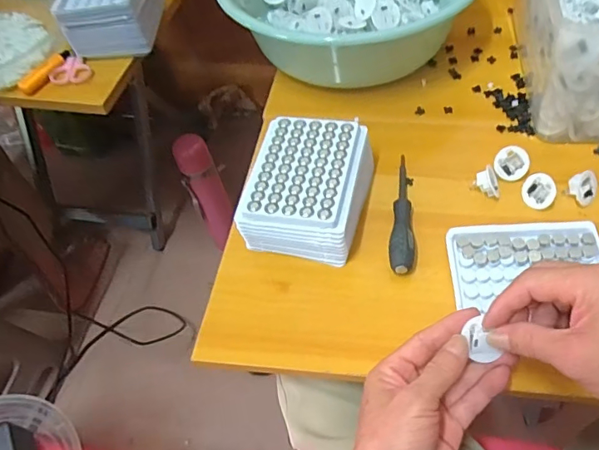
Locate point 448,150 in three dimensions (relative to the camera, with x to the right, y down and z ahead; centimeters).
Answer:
(15.5, -7.7, 49.5)

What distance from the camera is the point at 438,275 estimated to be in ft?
1.352

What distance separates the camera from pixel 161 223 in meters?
1.016

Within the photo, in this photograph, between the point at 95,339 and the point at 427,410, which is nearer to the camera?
the point at 427,410

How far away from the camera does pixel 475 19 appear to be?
0.602 m

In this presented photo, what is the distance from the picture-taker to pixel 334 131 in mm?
453

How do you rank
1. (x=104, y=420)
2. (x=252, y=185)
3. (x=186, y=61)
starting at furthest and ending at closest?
(x=186, y=61), (x=104, y=420), (x=252, y=185)

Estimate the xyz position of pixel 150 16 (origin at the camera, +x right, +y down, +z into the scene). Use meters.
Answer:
(-0.174, -0.247, 0.629)

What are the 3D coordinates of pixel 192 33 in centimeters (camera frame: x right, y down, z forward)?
(-23.2, -42.3, 116.0)

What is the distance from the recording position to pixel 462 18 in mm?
604

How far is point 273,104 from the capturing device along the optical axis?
564 mm

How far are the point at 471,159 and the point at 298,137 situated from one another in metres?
0.179

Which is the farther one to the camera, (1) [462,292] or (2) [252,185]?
(2) [252,185]

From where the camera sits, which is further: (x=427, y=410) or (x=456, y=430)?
(x=456, y=430)

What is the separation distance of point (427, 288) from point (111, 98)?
0.438 metres

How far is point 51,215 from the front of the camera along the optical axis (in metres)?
0.955

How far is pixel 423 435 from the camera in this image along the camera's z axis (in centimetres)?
28.3

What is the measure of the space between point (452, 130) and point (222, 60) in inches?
32.60

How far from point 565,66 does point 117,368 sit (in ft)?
2.814

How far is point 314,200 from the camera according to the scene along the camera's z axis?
0.412 meters

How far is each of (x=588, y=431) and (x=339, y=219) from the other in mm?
314

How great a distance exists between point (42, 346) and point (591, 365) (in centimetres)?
88.1

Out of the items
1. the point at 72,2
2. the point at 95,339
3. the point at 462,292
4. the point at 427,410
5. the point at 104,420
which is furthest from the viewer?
the point at 95,339
